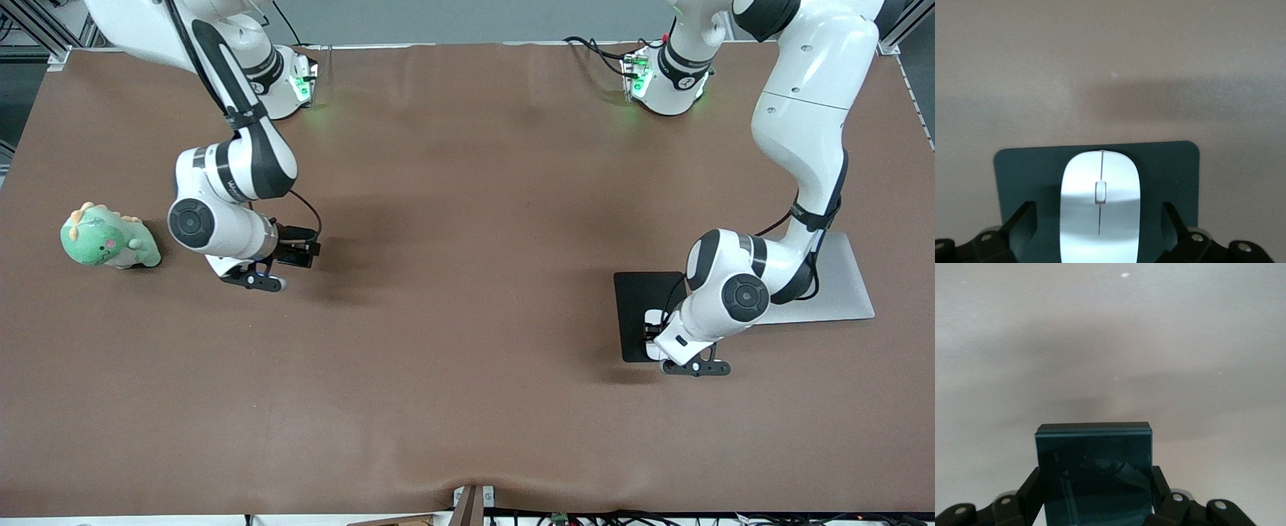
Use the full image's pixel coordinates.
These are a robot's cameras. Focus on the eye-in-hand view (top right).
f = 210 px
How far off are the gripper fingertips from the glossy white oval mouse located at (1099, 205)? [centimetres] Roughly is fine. about 2 centimetres
